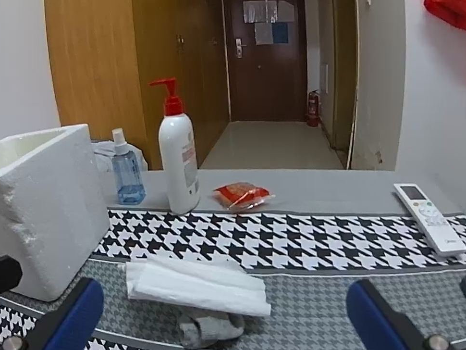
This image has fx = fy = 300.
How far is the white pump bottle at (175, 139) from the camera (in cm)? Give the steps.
Actual span ≈ 20.0 cm
Edge pixels: (168, 78), (185, 213)
Apparent span = √((185 - 168)² + (213 - 78)²) = 136 px
Distance = focal length × actual span / apparent span = 300 × 20.0 / 136 = 44.1 cm
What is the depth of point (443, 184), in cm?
120.3
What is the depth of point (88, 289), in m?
0.096
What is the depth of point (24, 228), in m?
0.243
